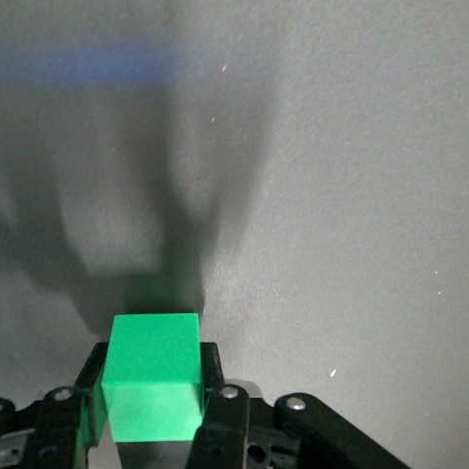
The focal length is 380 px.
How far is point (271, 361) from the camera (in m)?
0.18
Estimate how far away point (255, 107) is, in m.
0.12
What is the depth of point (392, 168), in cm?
13.4
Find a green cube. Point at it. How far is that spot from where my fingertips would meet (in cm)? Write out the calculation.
Where the fingertips would meet: pixel (156, 381), depth ≈ 16.4 cm
Green cube: pixel (152, 374), depth ≈ 12.8 cm
Ahead = object depth − fingertip depth = 12.8 − 16.4 = -3.6 cm
Right of the fingertips ≈ 0.1 cm
Down from the fingertips ≈ -1.6 cm
Distance = √(ahead² + right² + down²) = √((-3.6)² + 0.1² + (-1.6)²) = 3.9 cm
